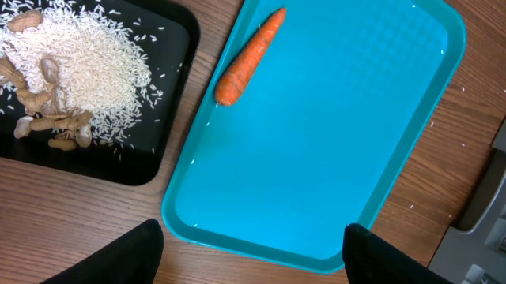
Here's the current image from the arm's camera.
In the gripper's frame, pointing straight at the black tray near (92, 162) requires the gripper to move down.
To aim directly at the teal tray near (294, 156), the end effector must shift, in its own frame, down.
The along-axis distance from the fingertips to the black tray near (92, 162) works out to 17.1 cm.
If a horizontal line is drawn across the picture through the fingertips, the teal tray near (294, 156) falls above it.
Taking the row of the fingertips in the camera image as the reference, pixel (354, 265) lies below it.
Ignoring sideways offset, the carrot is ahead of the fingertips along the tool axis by 20.5 cm.
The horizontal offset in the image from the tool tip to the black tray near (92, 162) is 17.8 cm left.
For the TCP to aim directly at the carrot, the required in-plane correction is 2.2 cm left and 0.7 cm up.
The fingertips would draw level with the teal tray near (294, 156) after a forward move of 23.3 cm.
